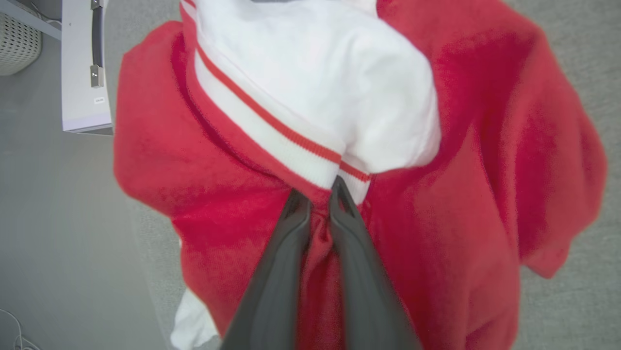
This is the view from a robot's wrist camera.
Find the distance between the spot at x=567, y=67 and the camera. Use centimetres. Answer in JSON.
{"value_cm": 9.6}
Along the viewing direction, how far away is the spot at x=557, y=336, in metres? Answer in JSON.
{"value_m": 0.104}
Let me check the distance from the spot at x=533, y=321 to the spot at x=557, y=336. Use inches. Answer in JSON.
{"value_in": 0.5}
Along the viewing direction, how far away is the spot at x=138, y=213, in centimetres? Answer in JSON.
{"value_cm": 18.2}
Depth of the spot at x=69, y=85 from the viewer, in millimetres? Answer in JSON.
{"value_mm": 467}
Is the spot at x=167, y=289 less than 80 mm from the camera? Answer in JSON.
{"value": false}
